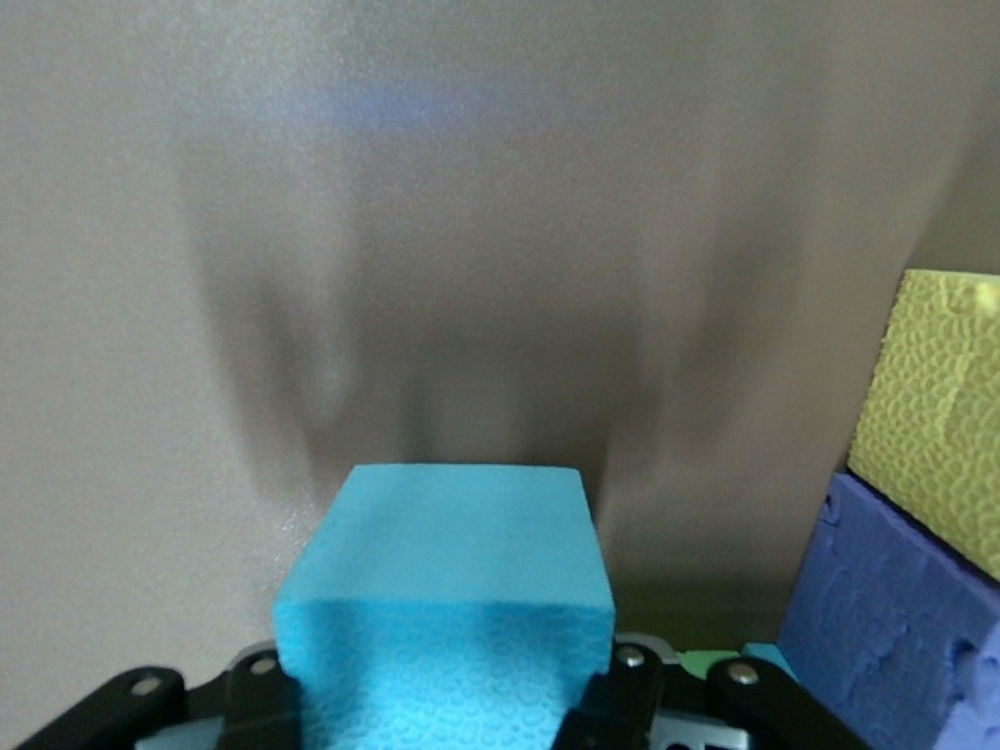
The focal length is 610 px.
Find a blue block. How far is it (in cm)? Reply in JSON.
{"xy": [446, 608], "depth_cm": 10.0}
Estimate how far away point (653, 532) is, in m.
0.176
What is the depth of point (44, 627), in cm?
16.5
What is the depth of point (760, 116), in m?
0.142
